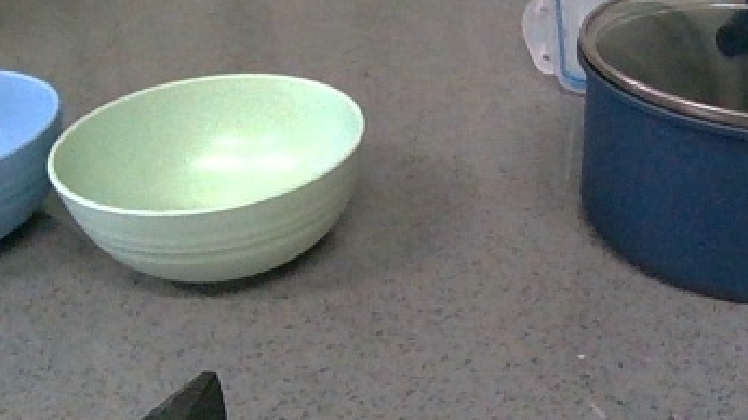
Is the green bowl at pixel column 208, row 174 located left or right of the gripper in the camera view?

left

moving the gripper 40 centimetres forward: do the fingertips end up past the green bowl at pixel column 208, row 174? True or false?

true

